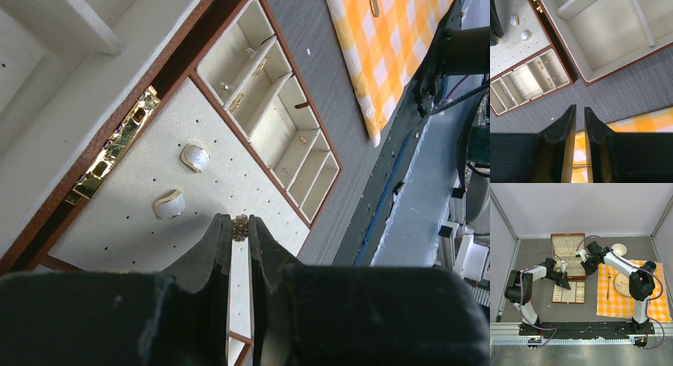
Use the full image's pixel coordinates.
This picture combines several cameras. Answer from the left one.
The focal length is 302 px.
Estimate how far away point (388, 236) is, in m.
0.445
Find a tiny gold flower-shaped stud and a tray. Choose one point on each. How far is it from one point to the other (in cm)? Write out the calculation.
Tiny gold flower-shaped stud: pixel (241, 227), depth: about 14.9 cm
Tray: pixel (131, 230), depth: about 12.3 cm
Difference in the image plane: about 4.5 cm
Depth difference = 14.9 - 12.3 = 2.6 cm
Distance = sqrt(difference in the image plane^2 + depth difference^2) = sqrt(4.5^2 + 2.6^2) = 5.2 cm
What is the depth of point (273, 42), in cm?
16.3
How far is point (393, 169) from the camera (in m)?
0.414
